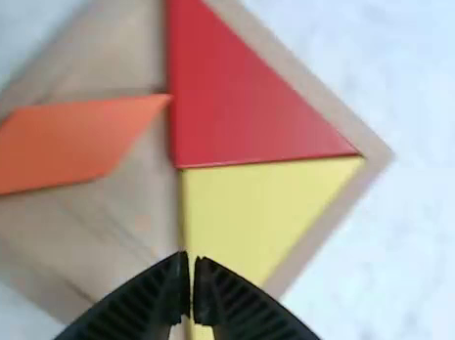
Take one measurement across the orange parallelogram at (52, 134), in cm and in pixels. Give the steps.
Actual size ≈ 2.7 cm
Edges: (48, 104), (61, 186)
Apparent size = √((61 − 48)² + (186 − 104)²) = 83 px
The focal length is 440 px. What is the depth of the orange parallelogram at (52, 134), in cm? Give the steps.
Depth = focal length × actual size ÷ apparent size = 440 × 2.7 ÷ 83 = 14.3 cm
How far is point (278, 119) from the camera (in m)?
0.159
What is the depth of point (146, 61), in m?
0.156
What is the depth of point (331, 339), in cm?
16.9
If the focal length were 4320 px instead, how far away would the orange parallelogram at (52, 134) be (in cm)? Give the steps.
Depth = focal length × actual size ÷ apparent size = 4320 × 2.7 ÷ 83 = 140.5 cm
